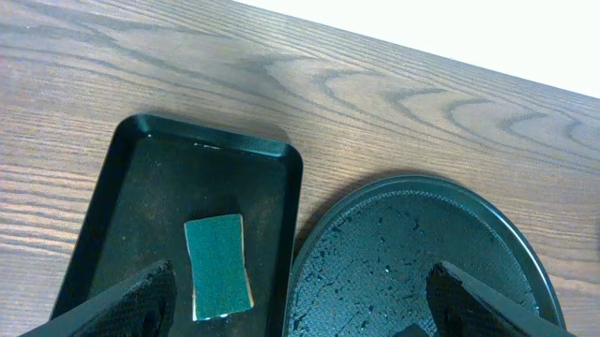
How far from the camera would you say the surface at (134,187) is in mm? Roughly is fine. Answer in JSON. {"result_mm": 315}
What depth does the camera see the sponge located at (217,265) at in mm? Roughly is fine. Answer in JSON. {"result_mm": 286}
